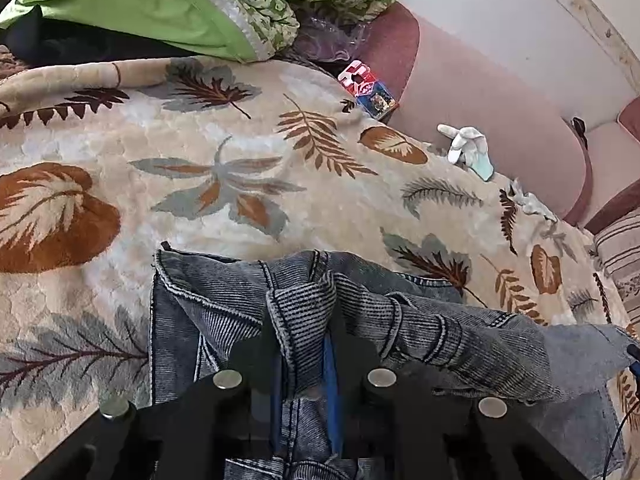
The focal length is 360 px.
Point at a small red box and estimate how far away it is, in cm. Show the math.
Location: (367, 90)
Edges: (346, 66), (389, 114)
Apparent span = √((389 − 346)² + (114 − 66)²) = 64 px
Real span ≈ 12.4 cm
Depth = focal length × real span / apparent span = 360 × 12.4 / 64 = 69.8 cm
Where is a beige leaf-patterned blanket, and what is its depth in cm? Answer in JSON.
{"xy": [74, 188], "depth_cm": 25.2}
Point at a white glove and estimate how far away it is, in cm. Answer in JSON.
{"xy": [468, 146], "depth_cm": 69.9}
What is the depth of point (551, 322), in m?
0.45
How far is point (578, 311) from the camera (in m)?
0.52
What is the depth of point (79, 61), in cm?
34.0
